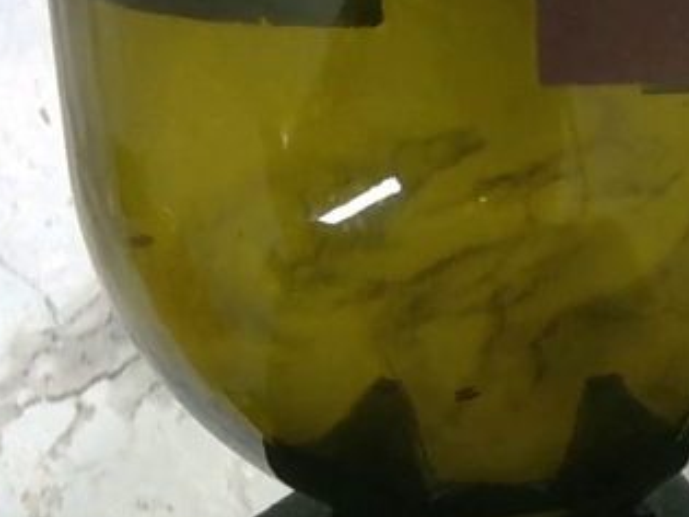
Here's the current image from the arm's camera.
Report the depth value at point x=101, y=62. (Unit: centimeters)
I'd say 9.4 cm.
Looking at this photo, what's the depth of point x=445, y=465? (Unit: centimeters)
I'd say 8.7 cm.
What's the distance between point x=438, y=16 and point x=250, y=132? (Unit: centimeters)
Approximately 1.8 cm.
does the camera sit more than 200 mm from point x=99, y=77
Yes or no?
no
